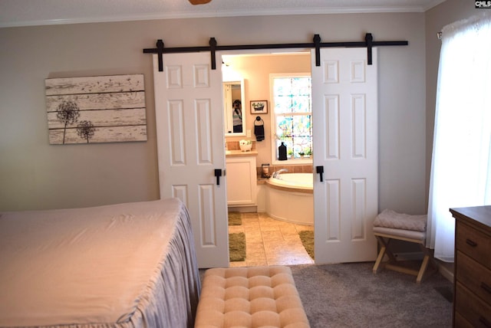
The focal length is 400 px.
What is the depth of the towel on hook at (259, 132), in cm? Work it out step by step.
Edges: (258, 125), (259, 141)
True span: about 25.3 cm
Apparent span = sqrt((259 - 258)^2 + (141 - 125)^2) = 16 px
Distance from the camera = focal length * true span / apparent span = 400 * 25.3 / 16 = 632.5 cm
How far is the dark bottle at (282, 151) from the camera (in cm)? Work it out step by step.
Edges: (282, 141), (282, 160)
True span: about 29.9 cm
Apparent span = 160 - 141 = 19 px
Distance from the camera = focal length * true span / apparent span = 400 * 29.9 / 19 = 629.5 cm
